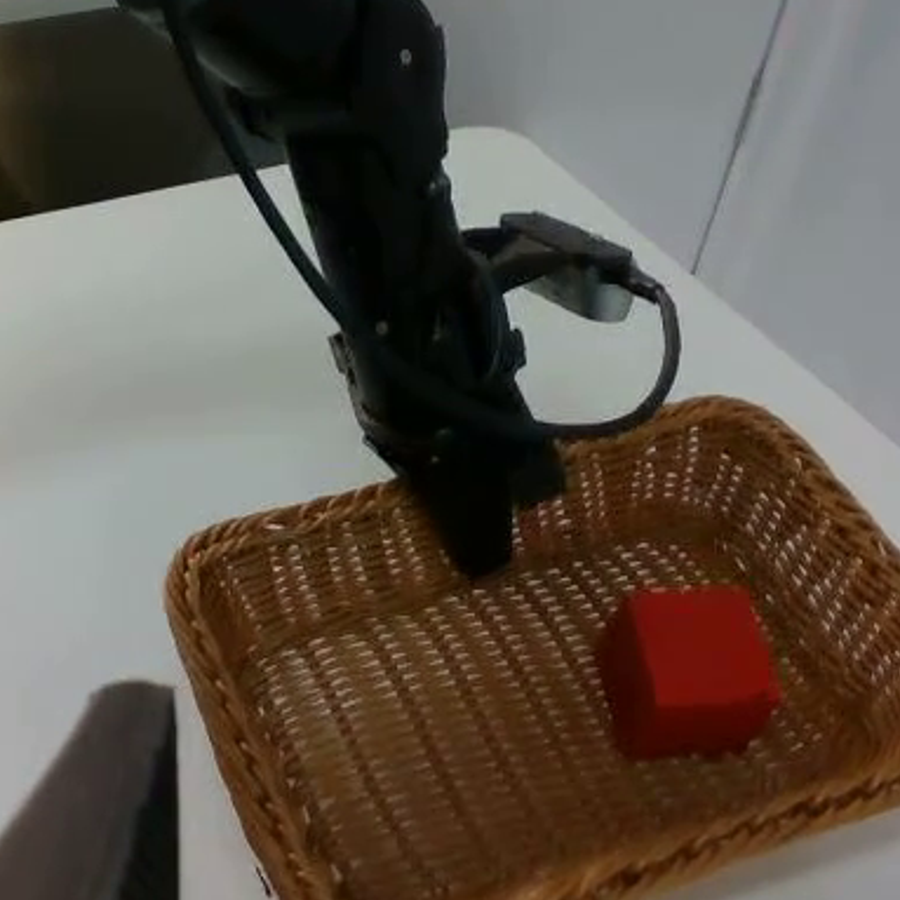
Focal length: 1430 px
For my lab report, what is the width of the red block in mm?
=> 70 mm
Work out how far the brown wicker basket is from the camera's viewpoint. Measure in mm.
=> 622 mm
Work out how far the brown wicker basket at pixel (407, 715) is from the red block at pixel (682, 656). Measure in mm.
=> 118 mm
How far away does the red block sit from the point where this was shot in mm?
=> 591 mm
